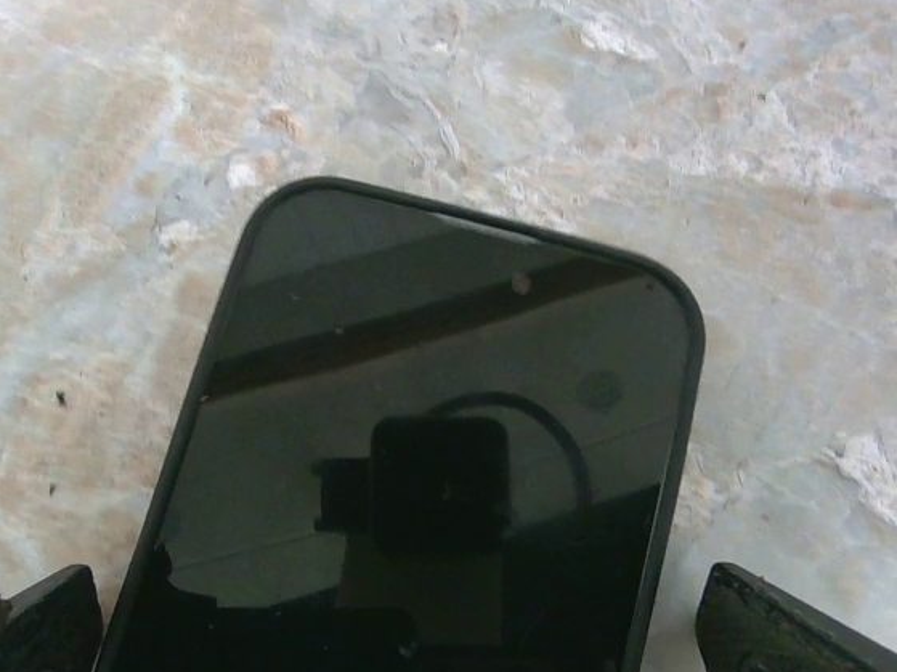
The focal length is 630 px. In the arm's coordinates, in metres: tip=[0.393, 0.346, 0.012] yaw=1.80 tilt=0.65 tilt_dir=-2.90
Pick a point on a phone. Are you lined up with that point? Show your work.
Phone: pixel (400, 555)
Going straight down, the gripper lands at: (403, 601)
Error right in the picture ~ 0.000 m
Error up in the picture ~ 0.007 m
Picture right, in the arm's axes = (cos(yaw), sin(yaw)) = (cos(1.80), sin(1.80)) = (-0.227, 0.974)
Picture up, in the arm's axes = (-sin(yaw), cos(yaw)) = (-0.974, -0.227)
Move = error right * picture right + error up * picture up = 0.000 * (-0.227, 0.974) + 0.007 * (-0.974, -0.227) = (-0.007, -0.002) m
Target = tip + move = (0.393, 0.346) + (-0.007, -0.002) = (0.386, 0.344) m
Length of the move = sqrt((-0.007)**2 + (-0.002)**2) = 0.007 m
Lined up (within 0.02 m)? 0.007 < 0.02, so yes
